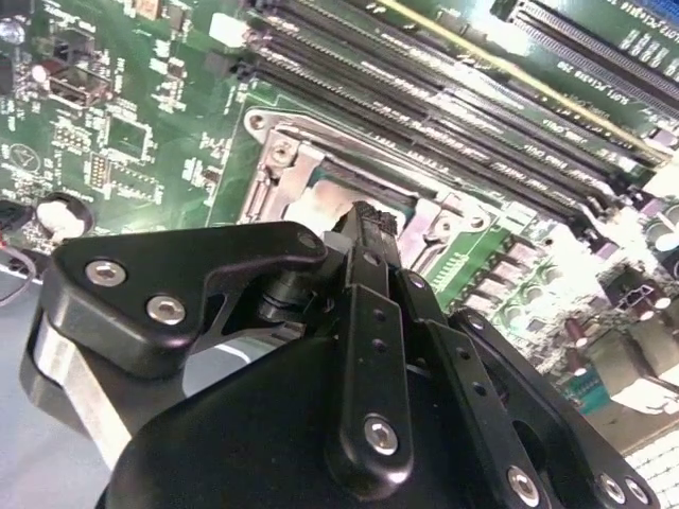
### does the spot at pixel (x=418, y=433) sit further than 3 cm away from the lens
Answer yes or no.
yes

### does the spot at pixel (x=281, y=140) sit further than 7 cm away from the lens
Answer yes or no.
yes

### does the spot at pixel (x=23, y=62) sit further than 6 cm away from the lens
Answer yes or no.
yes

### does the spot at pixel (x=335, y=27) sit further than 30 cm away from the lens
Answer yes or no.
no

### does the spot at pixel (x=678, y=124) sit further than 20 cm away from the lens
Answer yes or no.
no

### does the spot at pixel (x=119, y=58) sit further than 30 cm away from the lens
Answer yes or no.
no

